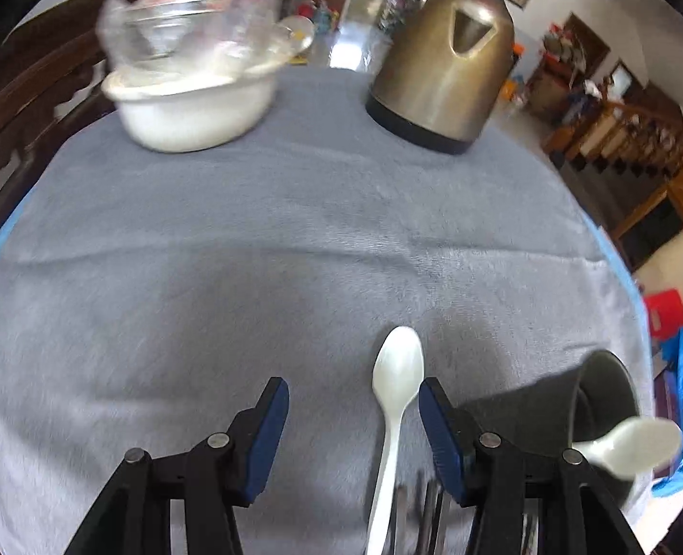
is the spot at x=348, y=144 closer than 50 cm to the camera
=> Yes
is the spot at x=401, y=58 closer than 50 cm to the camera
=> Yes
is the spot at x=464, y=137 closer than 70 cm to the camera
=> Yes
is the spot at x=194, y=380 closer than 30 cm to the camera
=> Yes
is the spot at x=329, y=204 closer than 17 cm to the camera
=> No
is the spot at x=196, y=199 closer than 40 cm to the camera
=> Yes
